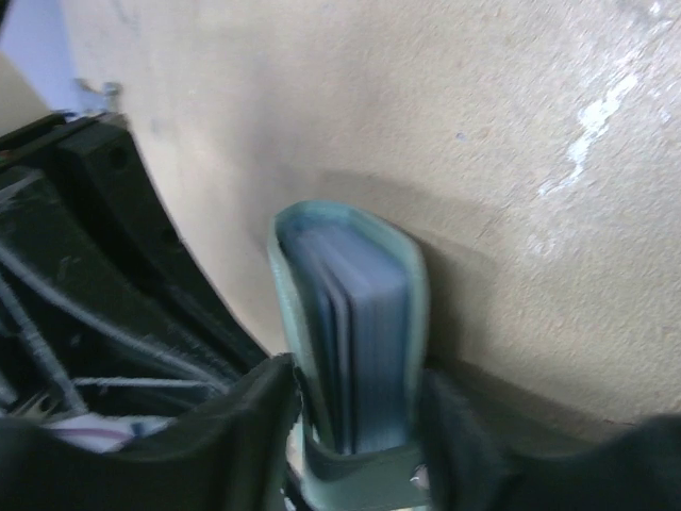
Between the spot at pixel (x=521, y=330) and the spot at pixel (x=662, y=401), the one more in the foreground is the spot at pixel (x=662, y=401).
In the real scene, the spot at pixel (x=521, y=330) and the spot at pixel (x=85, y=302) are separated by 0.13 m, point to point.
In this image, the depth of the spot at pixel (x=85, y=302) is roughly 0.14 m.
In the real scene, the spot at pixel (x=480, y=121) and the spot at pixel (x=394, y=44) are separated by 0.04 m, point to point.
